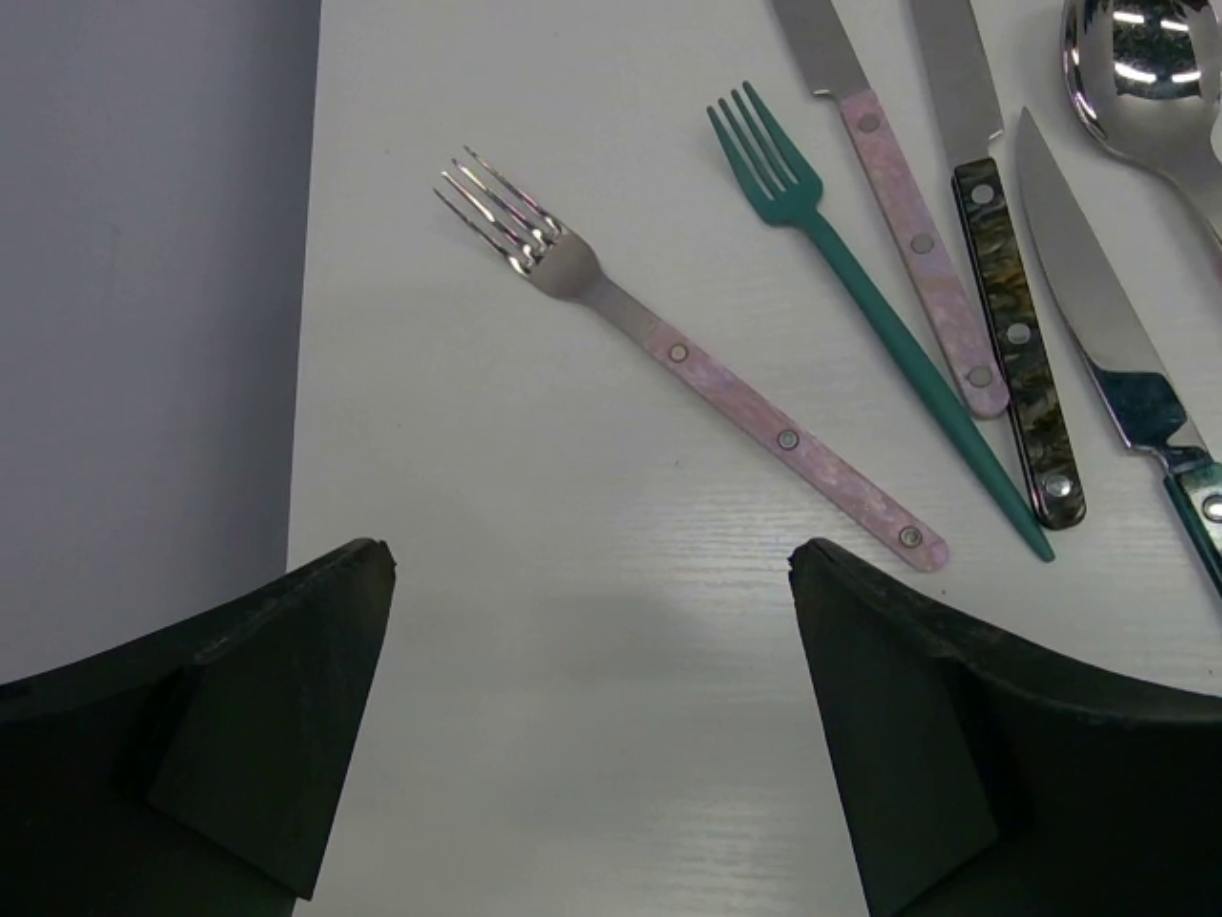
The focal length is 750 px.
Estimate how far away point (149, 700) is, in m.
0.075
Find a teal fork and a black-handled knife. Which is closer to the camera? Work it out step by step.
Teal fork: pixel (774, 172), depth ≈ 25.2 cm
Black-handled knife: pixel (1131, 377), depth ≈ 21.0 cm
Compare the depths: 21.0 < 25.2
Answer: black-handled knife
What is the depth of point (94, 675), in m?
0.081
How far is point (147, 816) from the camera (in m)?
0.074
